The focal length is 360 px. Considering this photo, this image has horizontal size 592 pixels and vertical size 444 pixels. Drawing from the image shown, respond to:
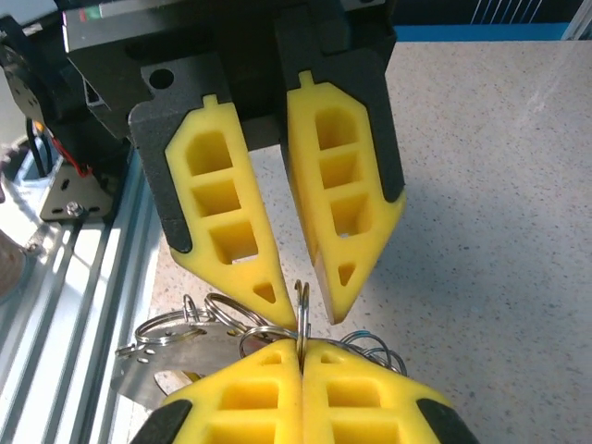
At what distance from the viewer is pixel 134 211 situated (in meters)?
0.370

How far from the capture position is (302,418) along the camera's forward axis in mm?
59

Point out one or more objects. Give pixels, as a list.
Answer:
- thin metal keyring [301, 298]

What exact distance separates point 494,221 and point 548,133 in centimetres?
18.4

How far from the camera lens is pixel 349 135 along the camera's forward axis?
0.099 metres

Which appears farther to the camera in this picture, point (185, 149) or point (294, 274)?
point (294, 274)

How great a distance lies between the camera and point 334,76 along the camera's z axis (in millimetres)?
94

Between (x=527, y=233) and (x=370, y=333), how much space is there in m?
0.202

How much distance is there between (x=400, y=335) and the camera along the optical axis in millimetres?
299

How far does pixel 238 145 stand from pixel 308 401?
6.1 centimetres

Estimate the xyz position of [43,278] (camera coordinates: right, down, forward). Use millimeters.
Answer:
(-225, 47, 317)

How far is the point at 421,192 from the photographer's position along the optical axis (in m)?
0.392

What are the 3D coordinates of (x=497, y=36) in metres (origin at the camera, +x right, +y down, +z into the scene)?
(0.355, -0.336, 0.636)

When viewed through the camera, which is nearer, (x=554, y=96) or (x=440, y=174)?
(x=440, y=174)

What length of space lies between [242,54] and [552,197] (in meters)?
0.415

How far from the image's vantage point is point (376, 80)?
0.313ft

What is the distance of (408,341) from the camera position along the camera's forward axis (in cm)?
29.6

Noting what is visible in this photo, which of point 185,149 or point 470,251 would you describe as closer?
point 185,149
